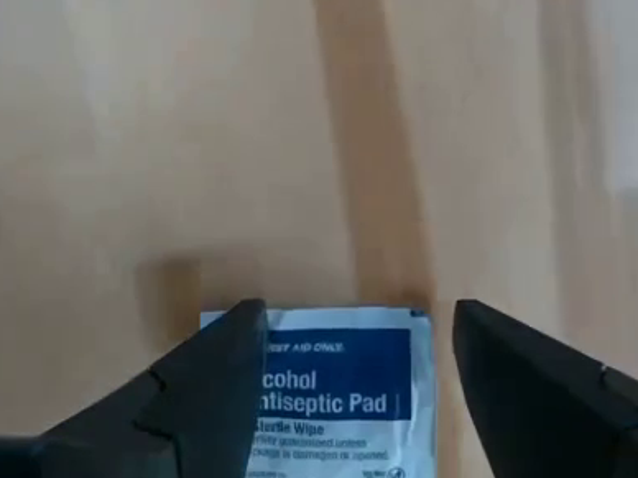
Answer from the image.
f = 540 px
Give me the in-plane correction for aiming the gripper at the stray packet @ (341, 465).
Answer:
left by 0.2 inches, then down by 0.7 inches
